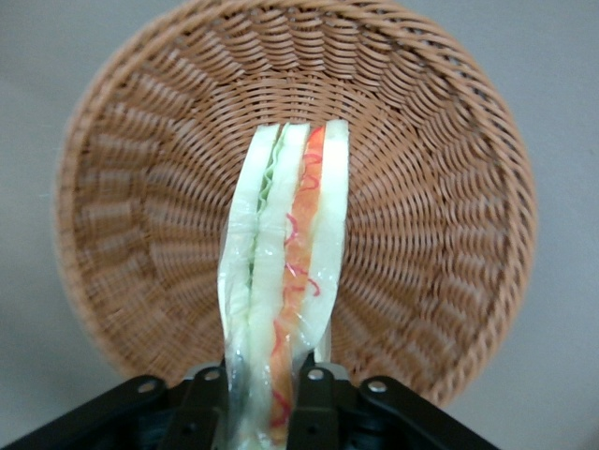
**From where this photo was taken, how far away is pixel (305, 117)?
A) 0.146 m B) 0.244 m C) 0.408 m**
B

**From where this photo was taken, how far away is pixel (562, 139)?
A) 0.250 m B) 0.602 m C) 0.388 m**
A

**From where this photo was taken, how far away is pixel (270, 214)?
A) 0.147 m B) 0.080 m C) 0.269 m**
A

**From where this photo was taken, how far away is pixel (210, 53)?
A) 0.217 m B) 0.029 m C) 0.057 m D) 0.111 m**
A

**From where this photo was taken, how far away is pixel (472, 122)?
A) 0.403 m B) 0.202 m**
B

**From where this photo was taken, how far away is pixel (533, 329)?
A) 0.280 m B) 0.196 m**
A

